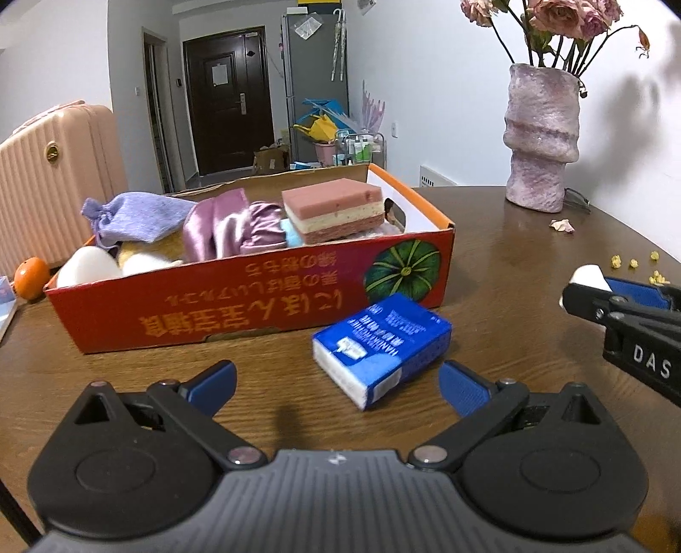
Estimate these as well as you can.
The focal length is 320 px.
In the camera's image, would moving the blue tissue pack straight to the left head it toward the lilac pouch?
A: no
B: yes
B: yes
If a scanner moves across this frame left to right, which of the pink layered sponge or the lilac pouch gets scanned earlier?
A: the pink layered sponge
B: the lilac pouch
B: the lilac pouch
